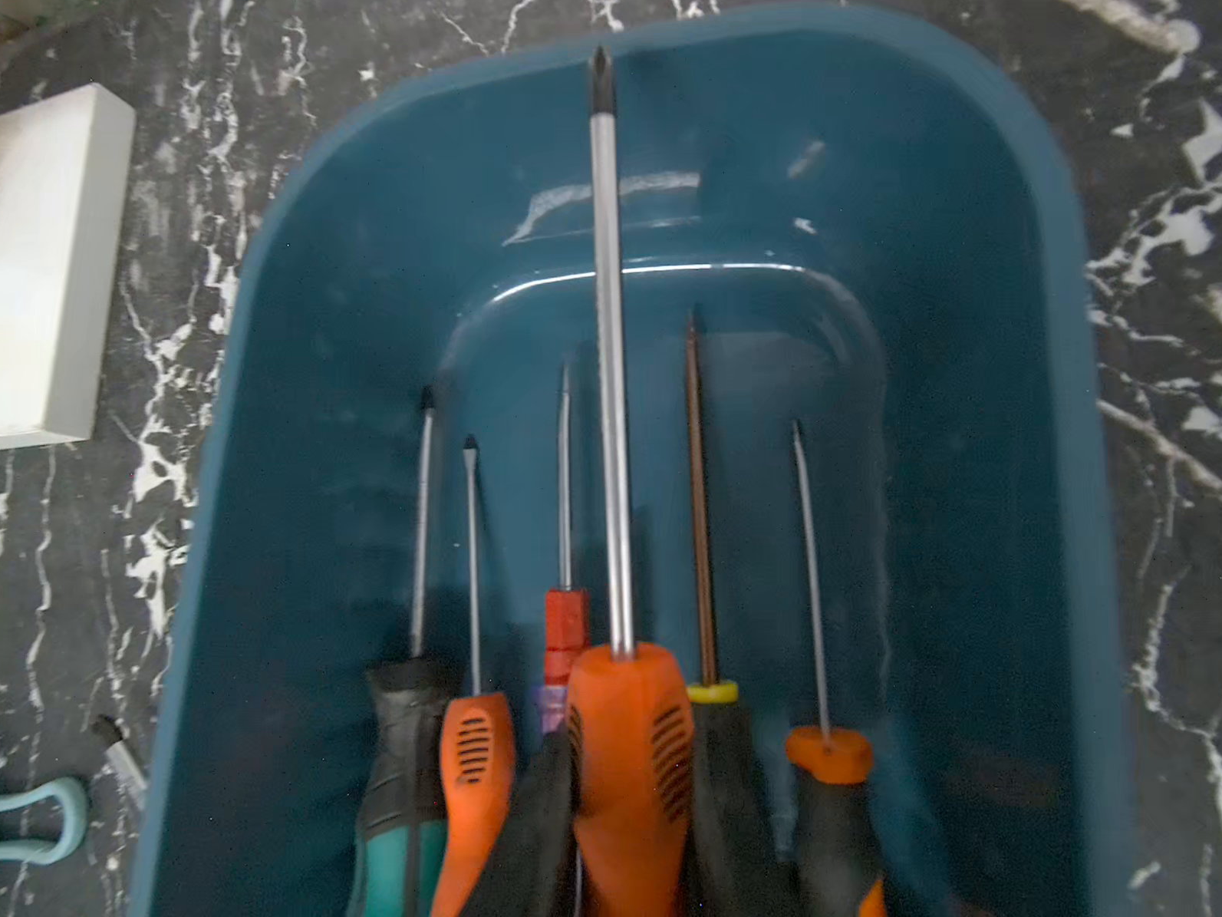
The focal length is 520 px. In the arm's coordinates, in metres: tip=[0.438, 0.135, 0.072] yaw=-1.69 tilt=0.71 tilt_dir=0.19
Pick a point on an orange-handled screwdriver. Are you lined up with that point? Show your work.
Orange-handled screwdriver: at (477, 742)
Going straight down, the gripper lands at: (635, 757)
Gap right in the picture ≈ -0.048 m
Gap up in the picture ≈ -0.009 m (measured in the arm's xy plane; from this camera angle, the point appears above the landing spot)
Picture right, in the arm's axes = (cos(yaw), sin(yaw)) = (cos(-1.69), sin(-1.69)) = (-0.119, -0.993)
Picture up, in the arm's axes = (-sin(yaw), cos(yaw)) = (0.993, -0.119)
Move = gap right * picture right + gap up * picture up = -0.048 * (-0.119, -0.993) + (-0.009) * (0.993, -0.119) = (-0.003, 0.049) m
New position = tip + move = (0.438, 0.135) + (-0.003, 0.049) = (0.435, 0.184) m
Length of the move = sqrt((-0.003)^2 + 0.049^2) = 0.049 m
Lined up (within 0.02 m)? 0.049 >= 0.02, so no
